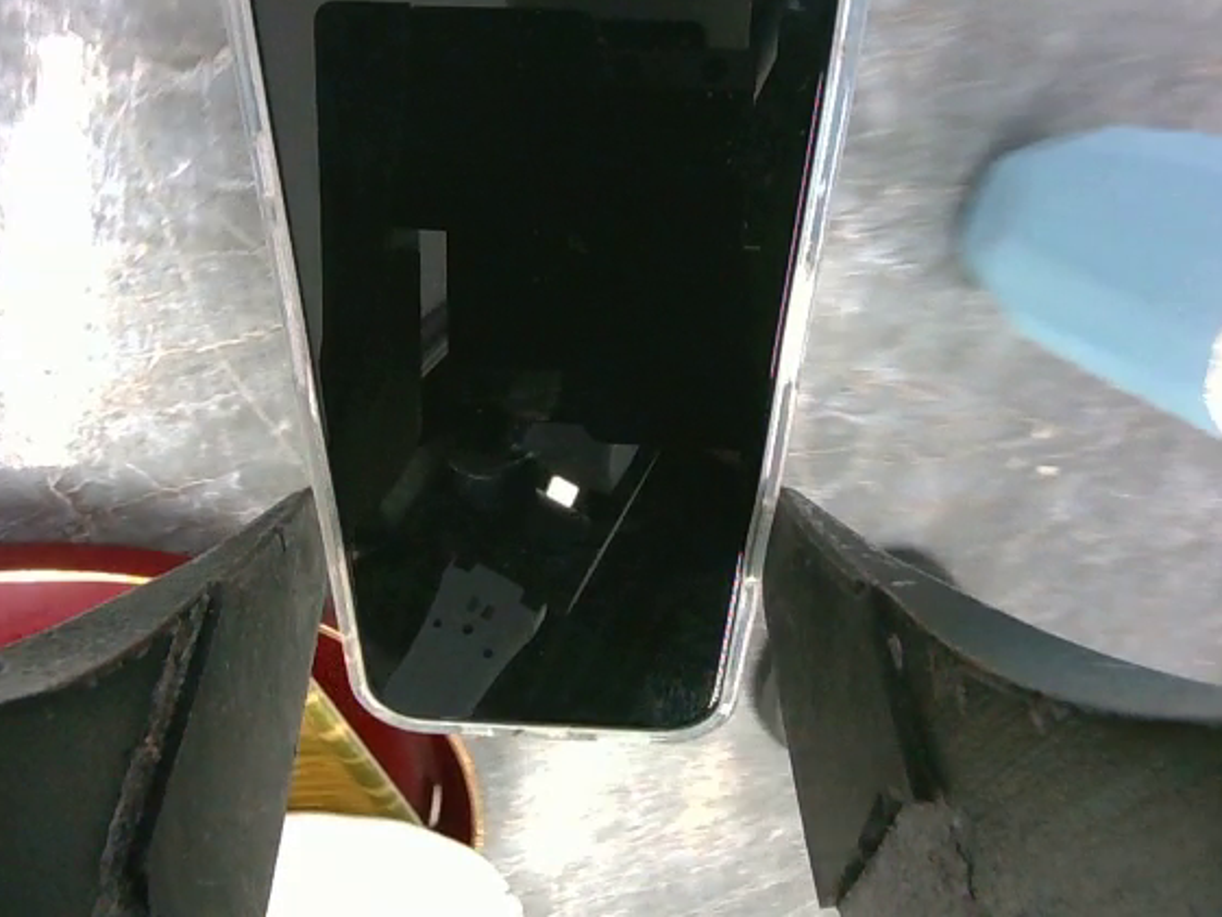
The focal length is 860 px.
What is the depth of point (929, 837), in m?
0.08
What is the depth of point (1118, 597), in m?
0.47
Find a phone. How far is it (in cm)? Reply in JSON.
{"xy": [545, 286], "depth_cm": 12.0}
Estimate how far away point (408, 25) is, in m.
0.10
